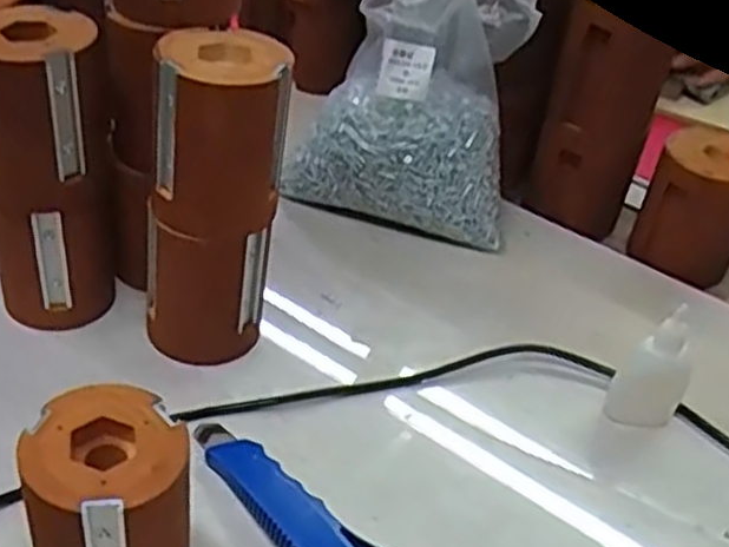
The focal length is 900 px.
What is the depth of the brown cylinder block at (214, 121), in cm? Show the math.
Endpoints: (218, 30), (218, 236)
Physical size ≈ 12.3 cm
Size in pixels = 236 - 30 = 206 px
Distance = focal length * physical size / size in pixels = 900 * 12.3 / 206 = 53.7 cm
